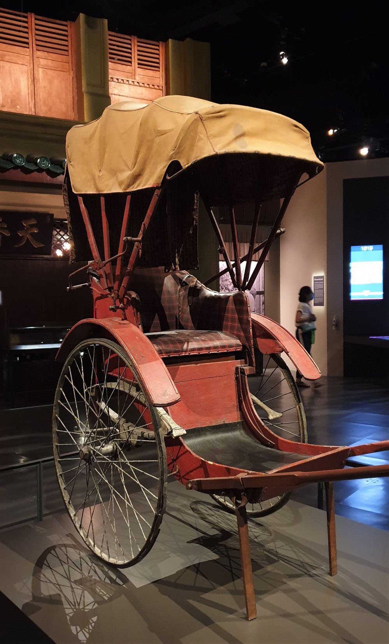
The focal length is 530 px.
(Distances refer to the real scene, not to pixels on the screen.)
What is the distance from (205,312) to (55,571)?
1.56 metres

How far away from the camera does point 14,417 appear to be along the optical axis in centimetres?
572

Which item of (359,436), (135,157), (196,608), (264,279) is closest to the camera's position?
(196,608)

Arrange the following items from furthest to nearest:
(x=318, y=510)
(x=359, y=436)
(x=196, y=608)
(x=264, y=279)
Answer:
(x=264, y=279)
(x=359, y=436)
(x=318, y=510)
(x=196, y=608)

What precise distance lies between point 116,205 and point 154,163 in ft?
2.79

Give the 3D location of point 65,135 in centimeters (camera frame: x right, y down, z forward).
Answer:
(-155, -225, 637)

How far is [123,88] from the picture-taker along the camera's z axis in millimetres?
6691

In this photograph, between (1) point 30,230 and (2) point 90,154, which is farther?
(1) point 30,230

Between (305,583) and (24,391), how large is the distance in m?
4.83

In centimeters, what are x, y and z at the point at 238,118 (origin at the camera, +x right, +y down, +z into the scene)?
(18, -83, 216)

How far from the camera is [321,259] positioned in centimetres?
823

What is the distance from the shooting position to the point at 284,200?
2686 mm

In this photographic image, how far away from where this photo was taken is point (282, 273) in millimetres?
9219

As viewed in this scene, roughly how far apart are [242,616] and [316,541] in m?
0.69

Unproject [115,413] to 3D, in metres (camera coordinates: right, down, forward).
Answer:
(-0.41, 0.47, 2.74)

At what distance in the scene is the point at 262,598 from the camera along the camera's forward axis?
2.11 meters

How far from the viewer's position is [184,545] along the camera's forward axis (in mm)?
2572

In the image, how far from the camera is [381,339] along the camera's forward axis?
7.23 metres

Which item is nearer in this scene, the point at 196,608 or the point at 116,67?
the point at 196,608

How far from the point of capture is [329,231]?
26.6 feet

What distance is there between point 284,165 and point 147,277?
1.08 metres

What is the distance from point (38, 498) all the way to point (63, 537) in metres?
0.27

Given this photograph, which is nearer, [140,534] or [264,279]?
[140,534]
